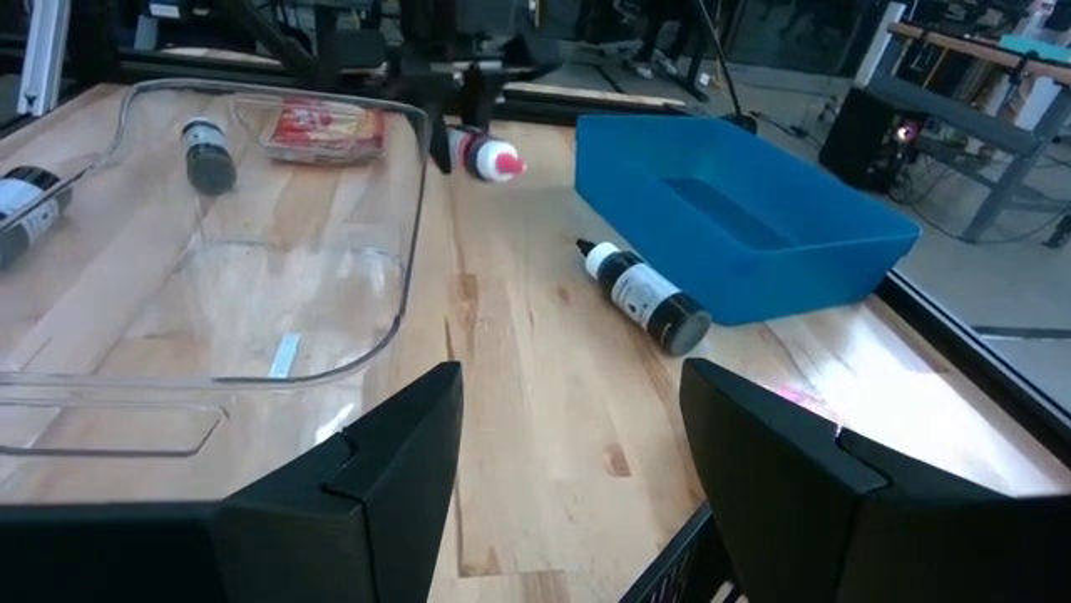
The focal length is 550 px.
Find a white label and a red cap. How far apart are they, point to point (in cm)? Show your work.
White label: at (641, 290), depth: about 35.5 cm
Red cap: at (507, 161), depth: about 39.1 cm
Offset in the image plane: about 12.9 cm
Depth offset = 39.1 - 35.5 = 3.6 cm
Distance = sqrt(offset in the image plane^2 + depth offset^2) = sqrt(12.9^2 + 3.6^2) = 13.4 cm
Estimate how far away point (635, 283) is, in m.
0.359
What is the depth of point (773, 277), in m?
0.363
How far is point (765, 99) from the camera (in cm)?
430.8
